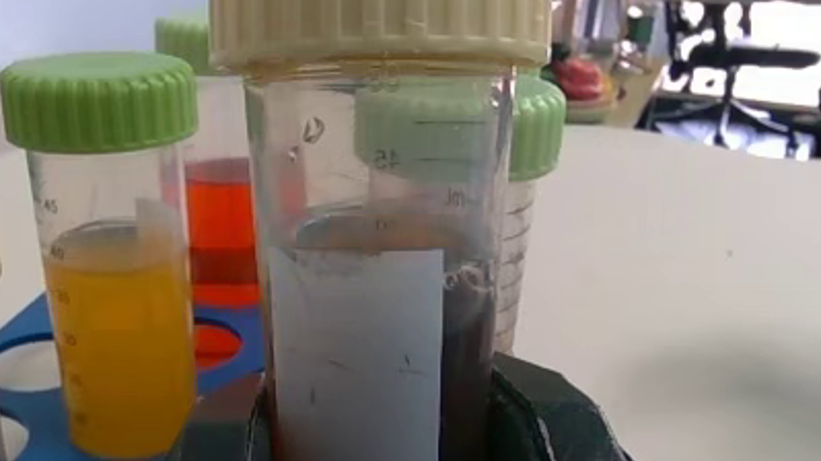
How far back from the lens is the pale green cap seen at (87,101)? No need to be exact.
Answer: Somewhere near 14 cm.
